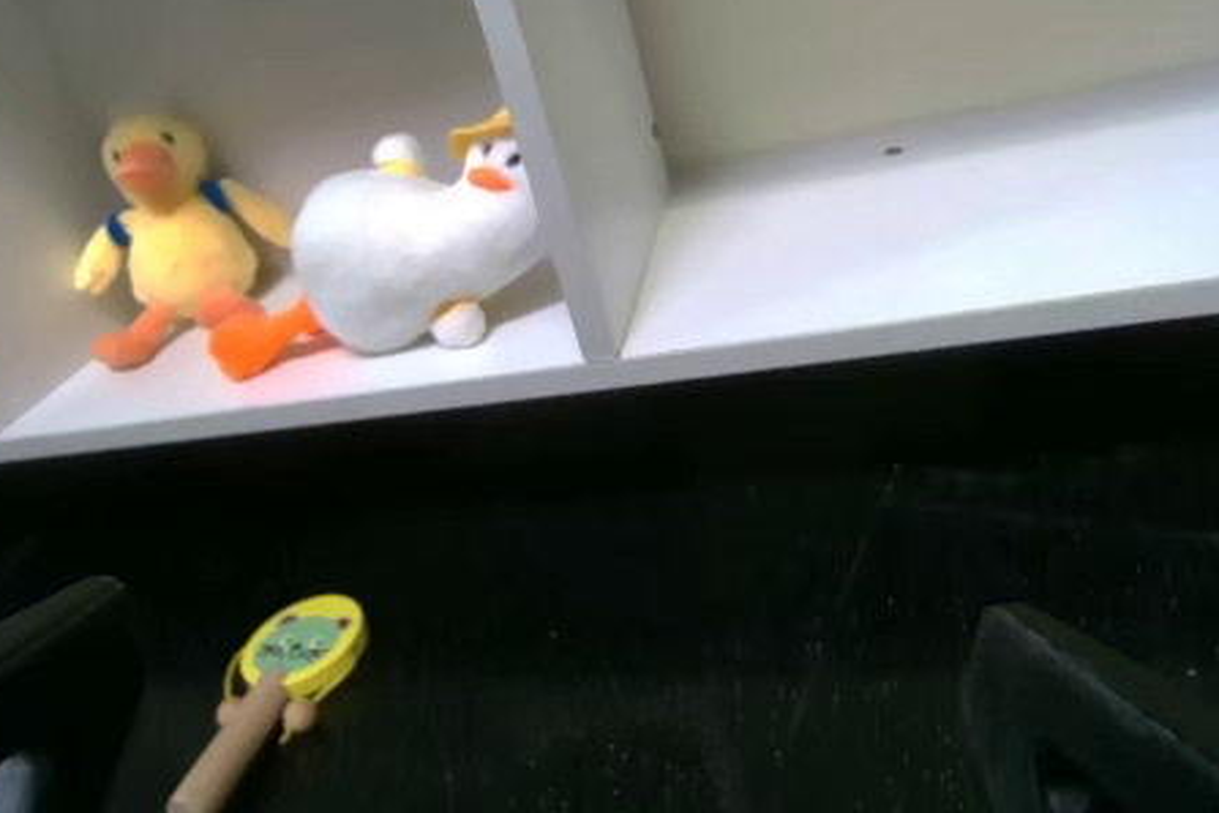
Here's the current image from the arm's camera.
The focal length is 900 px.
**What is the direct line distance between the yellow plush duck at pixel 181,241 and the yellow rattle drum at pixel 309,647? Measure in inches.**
roughly 8.9 in

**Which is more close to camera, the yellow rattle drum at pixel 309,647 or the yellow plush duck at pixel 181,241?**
the yellow rattle drum

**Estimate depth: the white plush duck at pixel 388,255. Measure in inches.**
roughly 13.9 in

